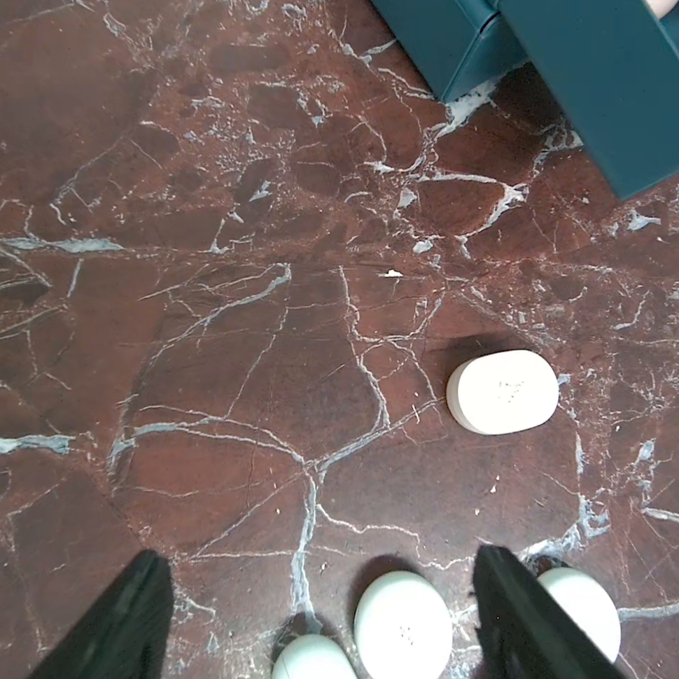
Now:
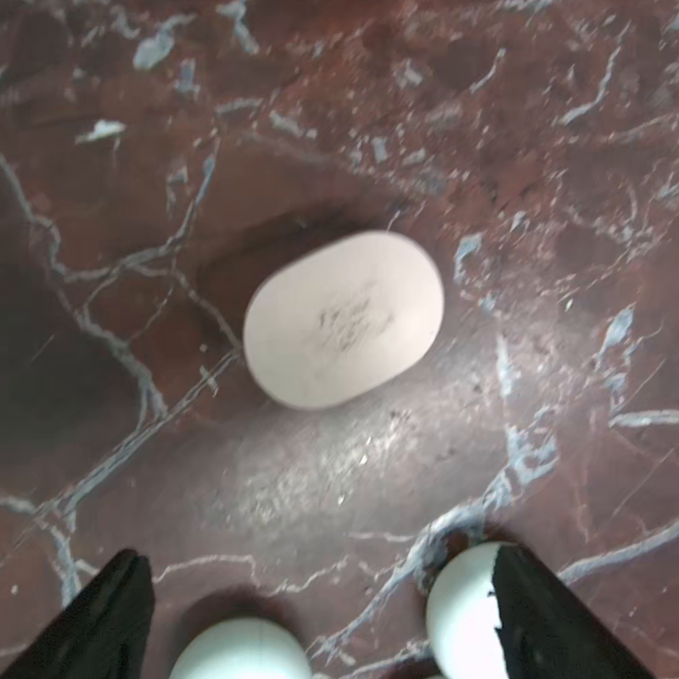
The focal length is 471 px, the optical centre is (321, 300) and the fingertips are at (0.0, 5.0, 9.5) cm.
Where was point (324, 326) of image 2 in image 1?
[500, 388]
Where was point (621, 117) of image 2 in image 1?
[646, 334]
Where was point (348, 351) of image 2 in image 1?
[509, 405]
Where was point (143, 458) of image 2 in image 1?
[370, 449]
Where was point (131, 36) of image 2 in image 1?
[414, 238]
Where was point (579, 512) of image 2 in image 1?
[622, 569]
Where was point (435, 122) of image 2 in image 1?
[551, 311]
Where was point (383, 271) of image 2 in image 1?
[531, 370]
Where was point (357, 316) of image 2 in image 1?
[517, 388]
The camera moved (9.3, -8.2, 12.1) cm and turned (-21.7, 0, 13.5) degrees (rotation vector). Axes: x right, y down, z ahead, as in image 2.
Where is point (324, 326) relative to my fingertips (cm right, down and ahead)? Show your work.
In image 1: (500, 388)
Lens distortion: small
Without the rotation = (500, 388) rotated by (21.7, 0, -13.5) degrees = (498, 164)
Parallax in x = 498 − 324 = 174 px
Pixels from centre = 498 − 321 = 177 px
Depth = (focal length × move right − pixels from centre × move ahead) ÷ parallax = (471 × 9.3 − 177 × 12.1) ÷ 174 = (4380.3 − 2141.7) ÷ 174 = 2238.6 ÷ 174 = 12.9 cm
Right of the camera = (x − centre x) × depth ÷ focal length = (324 − 321) × 12.9 ÷ 471 = 0.1 cm
Down from the camera = (y − centre y) × depth ÷ focal length = (326 − 300) × 12.9 ÷ 471 = 0.7 cm
Offset = (right, down, depth) − fingertips = (0.1, 0.7, 12.9) − (0.0, 5.0, 9.5) = (0.1, -4.3, 3.4) cm
Between the fingers? no
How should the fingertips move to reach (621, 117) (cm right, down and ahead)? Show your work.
In image 1: (646, 334)
Lens distortion: small, but non-square pixels can throw off triangulation
Depth by eye ≈ 16.1 cm
Right of the camera ≈ 10.3 cm
Down from the camera ≈ -5.9 cm
Offset = (right, down, depth) − fingertips = (10.3, -5.9, 16.1) − (0.0, 5.0, 9.5) = (10.3, -10.9, 6.6) cm
Between the fingers? no
